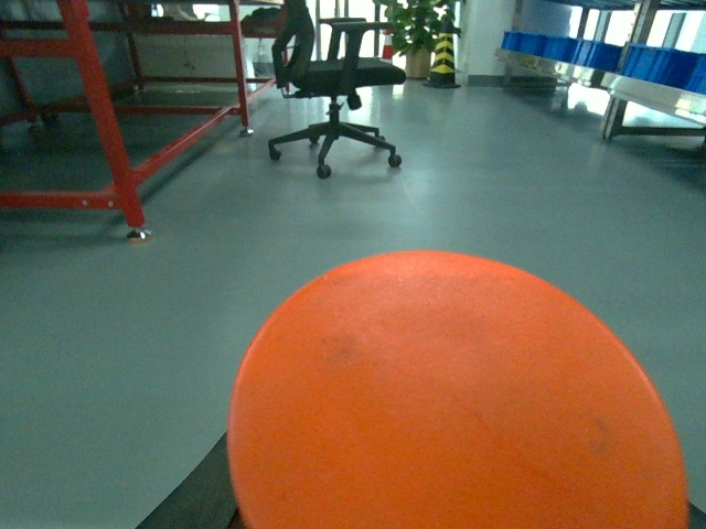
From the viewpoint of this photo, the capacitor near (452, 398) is 6.8cm away.
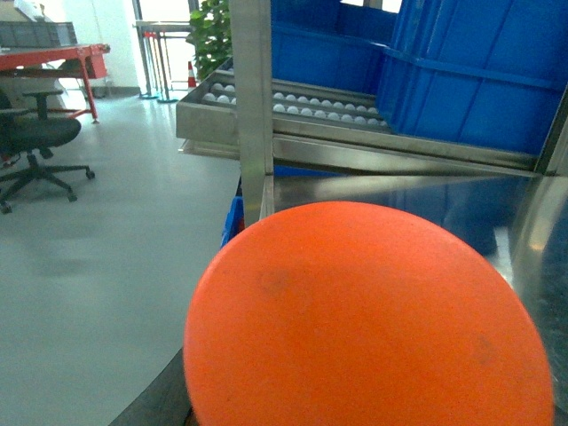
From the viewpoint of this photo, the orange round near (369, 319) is 6.2cm away.
